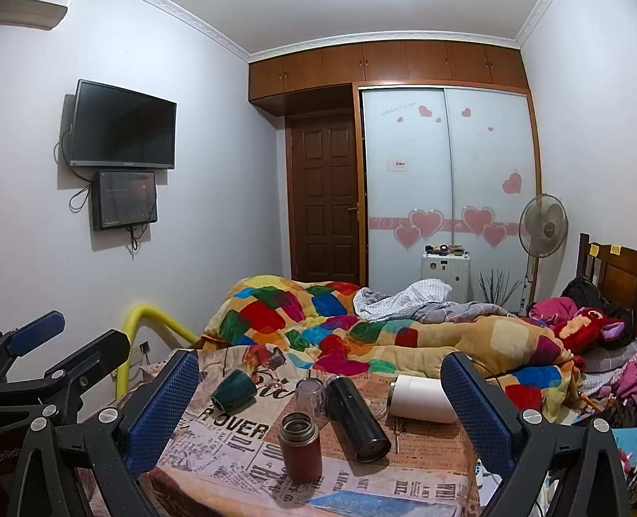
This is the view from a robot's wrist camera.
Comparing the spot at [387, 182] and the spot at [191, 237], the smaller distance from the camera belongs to the spot at [191, 237].
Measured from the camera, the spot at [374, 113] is 218 centimetres away.
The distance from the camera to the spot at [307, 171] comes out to 308 centimetres.
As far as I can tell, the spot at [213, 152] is 203 centimetres from the camera.
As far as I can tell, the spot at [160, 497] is 32 centimetres from the camera.
